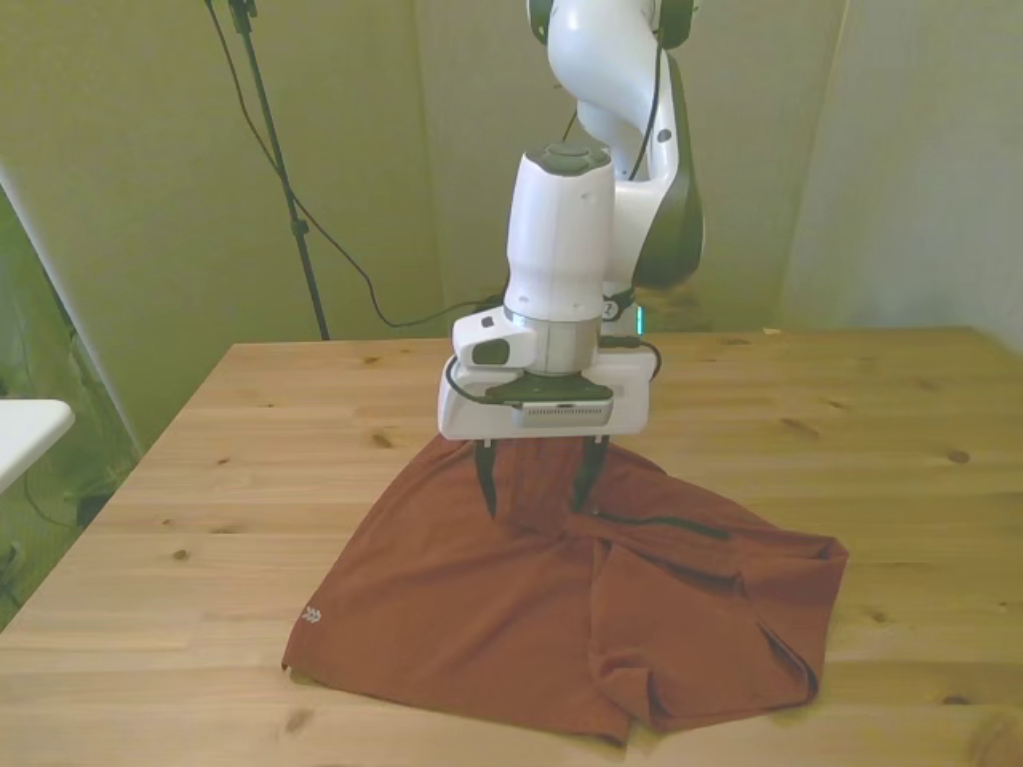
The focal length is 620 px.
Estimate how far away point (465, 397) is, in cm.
56.1
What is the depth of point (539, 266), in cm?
49.7
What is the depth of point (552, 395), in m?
0.576
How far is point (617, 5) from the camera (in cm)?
62.4
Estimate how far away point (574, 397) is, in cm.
57.8
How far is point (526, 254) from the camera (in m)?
0.499
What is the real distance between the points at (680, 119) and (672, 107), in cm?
1.5
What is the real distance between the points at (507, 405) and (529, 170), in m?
0.206
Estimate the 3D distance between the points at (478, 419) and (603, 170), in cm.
24.1
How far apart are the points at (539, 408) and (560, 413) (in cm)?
2.1
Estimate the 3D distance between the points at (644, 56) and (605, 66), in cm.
4.0
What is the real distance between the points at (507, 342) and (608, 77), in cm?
31.4
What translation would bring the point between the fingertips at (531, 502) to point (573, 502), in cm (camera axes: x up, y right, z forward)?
0.1, 4.3, -0.6
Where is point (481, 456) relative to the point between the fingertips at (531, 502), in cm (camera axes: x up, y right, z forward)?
5.4, -4.9, -4.8
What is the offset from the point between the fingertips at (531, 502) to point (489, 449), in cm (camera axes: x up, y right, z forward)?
6.0, -4.2, -5.0
